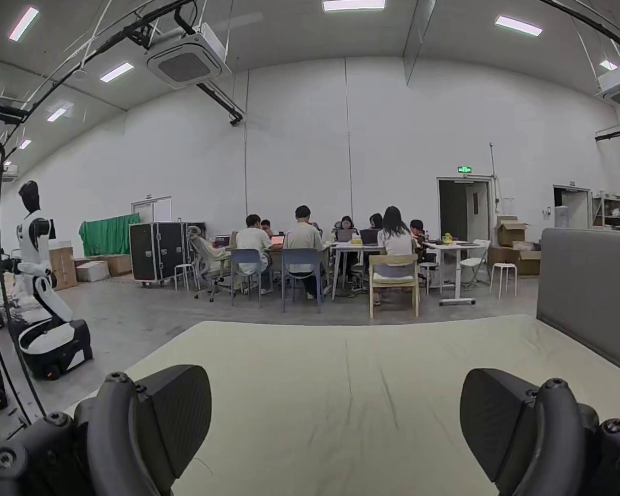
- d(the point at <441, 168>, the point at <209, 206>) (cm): 600
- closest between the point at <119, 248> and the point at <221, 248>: point at <221, 248>
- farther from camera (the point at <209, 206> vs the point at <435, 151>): point at <209, 206>
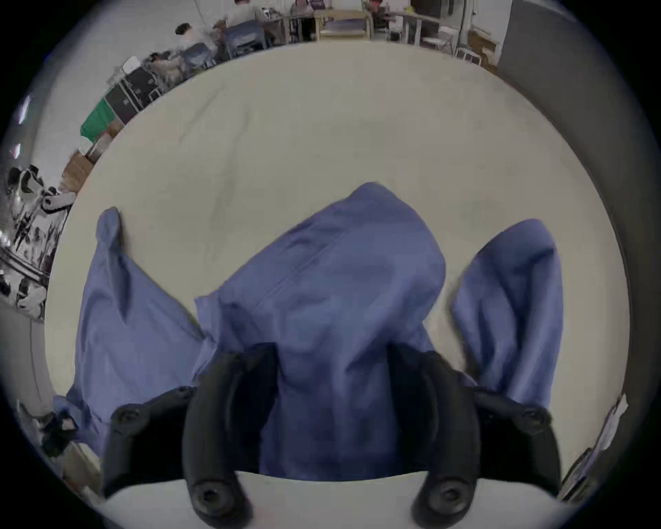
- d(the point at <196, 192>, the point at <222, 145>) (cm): 7
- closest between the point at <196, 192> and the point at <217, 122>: point at <196, 192>
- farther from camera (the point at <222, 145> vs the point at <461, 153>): point at <222, 145>
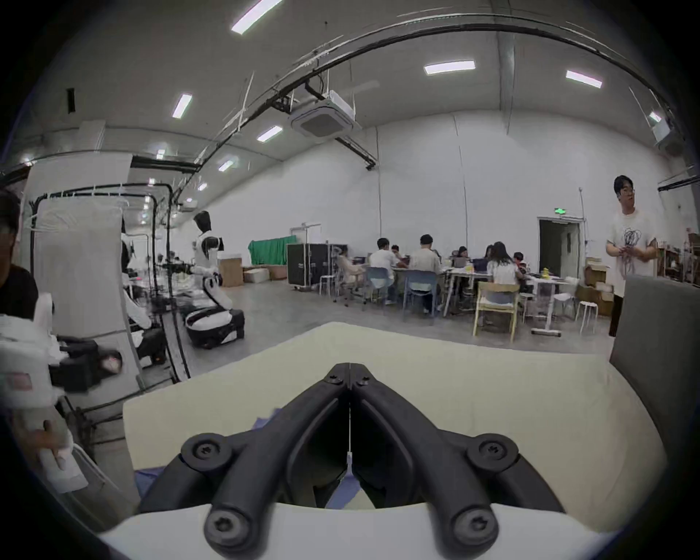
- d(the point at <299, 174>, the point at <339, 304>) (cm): 655
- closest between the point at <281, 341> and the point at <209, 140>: point at <281, 341>
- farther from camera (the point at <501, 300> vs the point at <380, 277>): point at <380, 277>
